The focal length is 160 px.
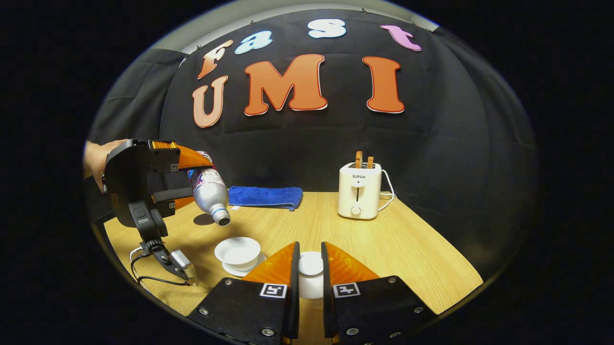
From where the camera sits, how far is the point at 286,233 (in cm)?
37.2

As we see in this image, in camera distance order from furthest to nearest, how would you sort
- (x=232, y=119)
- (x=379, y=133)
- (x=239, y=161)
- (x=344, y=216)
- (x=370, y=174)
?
(x=239, y=161)
(x=232, y=119)
(x=379, y=133)
(x=344, y=216)
(x=370, y=174)

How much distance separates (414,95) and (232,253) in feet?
2.596

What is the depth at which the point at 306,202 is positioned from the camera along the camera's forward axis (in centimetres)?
59.2

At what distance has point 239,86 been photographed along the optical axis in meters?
0.559

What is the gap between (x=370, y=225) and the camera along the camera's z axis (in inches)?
14.79

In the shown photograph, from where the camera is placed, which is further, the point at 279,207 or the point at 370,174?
the point at 279,207

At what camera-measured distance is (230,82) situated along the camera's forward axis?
55.2cm

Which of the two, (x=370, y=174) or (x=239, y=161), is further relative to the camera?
(x=239, y=161)

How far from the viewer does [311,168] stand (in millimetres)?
659

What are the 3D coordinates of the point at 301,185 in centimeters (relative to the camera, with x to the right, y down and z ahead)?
(-2.9, 4.7, 69.8)

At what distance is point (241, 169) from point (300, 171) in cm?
31.0

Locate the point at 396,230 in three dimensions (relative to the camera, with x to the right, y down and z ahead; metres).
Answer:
(0.230, 0.157, 0.326)

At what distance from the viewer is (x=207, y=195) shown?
0.646ft

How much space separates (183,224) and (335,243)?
47.9 cm

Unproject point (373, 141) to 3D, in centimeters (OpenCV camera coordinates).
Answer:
(26.2, -16.1, 55.5)

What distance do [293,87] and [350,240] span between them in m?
0.644

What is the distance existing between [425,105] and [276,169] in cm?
74.3

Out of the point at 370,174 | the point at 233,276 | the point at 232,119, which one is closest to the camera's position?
the point at 233,276

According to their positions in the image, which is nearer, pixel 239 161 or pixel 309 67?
pixel 309 67

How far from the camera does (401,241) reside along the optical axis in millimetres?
274

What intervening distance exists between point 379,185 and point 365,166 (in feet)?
0.426

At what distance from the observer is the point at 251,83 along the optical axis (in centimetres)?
55.0
